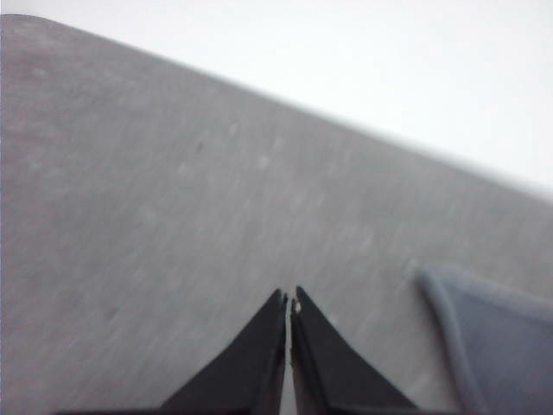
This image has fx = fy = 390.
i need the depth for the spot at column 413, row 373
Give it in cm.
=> 28 centimeters
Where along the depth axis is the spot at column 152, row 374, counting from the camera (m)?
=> 0.22 meters
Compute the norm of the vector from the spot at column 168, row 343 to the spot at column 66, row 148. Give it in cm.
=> 23 centimeters
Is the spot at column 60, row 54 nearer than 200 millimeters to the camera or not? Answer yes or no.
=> no
